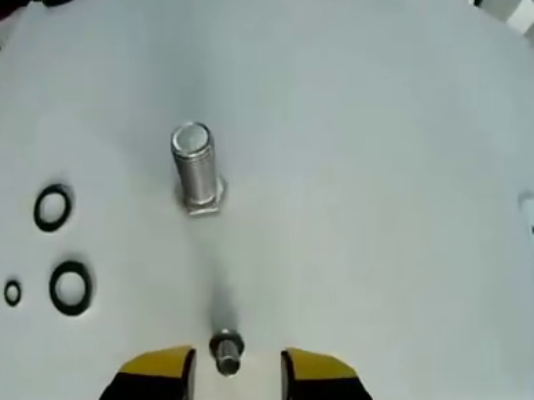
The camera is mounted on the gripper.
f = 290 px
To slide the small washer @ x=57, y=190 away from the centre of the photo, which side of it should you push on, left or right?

right

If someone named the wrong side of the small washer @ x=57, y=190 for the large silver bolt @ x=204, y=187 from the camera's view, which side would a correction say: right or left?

right

